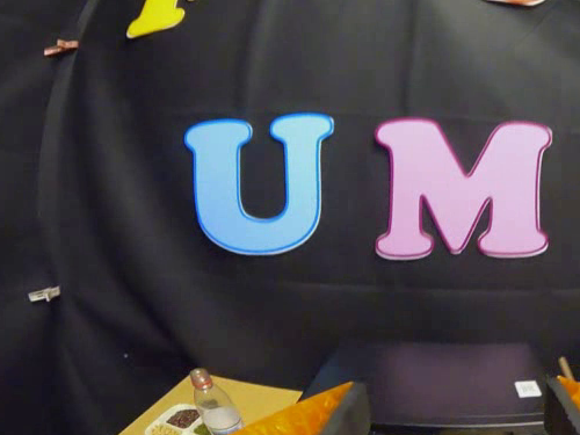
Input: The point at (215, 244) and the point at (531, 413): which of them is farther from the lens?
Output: The point at (215, 244).
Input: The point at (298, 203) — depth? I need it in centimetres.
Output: 77.2 centimeters.
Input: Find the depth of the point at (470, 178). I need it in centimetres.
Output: 66.9 centimeters.
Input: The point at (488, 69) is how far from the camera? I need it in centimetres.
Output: 65.5 centimeters.
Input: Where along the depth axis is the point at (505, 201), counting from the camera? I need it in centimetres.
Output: 65.2 centimeters.
